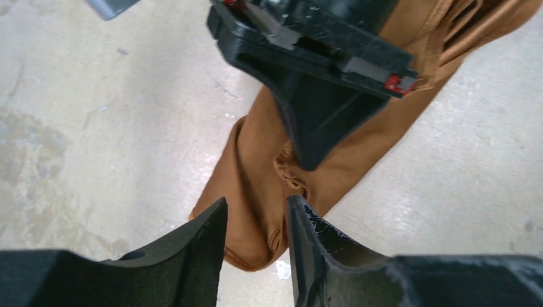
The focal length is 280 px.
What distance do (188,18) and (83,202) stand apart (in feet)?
0.632

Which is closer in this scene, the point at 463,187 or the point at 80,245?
the point at 463,187

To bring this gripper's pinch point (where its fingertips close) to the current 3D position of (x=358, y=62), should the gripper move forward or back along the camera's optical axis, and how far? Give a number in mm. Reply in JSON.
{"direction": "back", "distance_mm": 25}

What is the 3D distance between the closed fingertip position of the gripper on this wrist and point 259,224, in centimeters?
7.3

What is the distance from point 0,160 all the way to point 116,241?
140mm

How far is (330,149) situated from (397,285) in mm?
164

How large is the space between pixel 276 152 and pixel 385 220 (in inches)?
3.99

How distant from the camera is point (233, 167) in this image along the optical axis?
21.0 centimetres

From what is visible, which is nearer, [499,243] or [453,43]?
[453,43]

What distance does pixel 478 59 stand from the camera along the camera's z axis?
19.7 cm

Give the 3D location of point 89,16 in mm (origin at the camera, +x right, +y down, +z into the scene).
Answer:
(-162, -122, 238)

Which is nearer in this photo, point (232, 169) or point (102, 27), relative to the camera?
point (232, 169)

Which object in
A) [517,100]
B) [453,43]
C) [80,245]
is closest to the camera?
[453,43]

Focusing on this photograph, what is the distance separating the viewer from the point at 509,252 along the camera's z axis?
8.05 inches

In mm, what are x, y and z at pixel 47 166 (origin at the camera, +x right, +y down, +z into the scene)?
(-216, 10, 257)

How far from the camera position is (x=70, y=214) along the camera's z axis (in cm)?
25.7

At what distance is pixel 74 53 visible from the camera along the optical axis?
0.243 metres

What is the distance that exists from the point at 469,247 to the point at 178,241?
0.220m

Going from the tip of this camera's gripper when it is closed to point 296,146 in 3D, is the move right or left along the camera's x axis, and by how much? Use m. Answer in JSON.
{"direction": "right", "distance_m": 0.022}

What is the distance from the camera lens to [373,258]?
6.9 cm

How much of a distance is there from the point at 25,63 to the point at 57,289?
12.26 inches

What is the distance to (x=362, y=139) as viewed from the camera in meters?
0.204

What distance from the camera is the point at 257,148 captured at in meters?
0.210

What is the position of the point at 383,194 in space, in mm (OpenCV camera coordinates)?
(84, 30, 214)

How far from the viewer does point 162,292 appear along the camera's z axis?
0.062m

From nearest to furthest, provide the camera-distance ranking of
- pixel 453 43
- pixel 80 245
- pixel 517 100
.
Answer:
pixel 453 43, pixel 517 100, pixel 80 245

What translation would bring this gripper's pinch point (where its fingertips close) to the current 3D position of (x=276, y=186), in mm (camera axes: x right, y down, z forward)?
(8, -1, 66)
